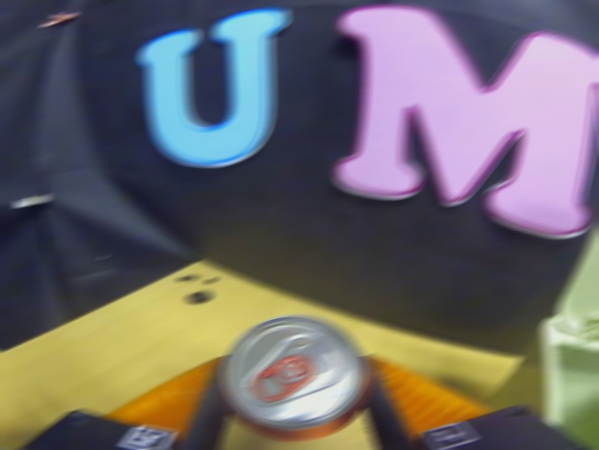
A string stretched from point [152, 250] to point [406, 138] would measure 73 cm.
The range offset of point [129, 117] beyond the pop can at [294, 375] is 38 cm.
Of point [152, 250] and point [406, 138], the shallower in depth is point [406, 138].
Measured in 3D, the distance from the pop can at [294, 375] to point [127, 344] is 53 cm.
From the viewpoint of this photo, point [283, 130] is 41 cm away.
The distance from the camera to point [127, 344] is 46 cm.
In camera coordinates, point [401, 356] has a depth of 47 cm.
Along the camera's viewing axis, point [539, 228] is 29 cm out.
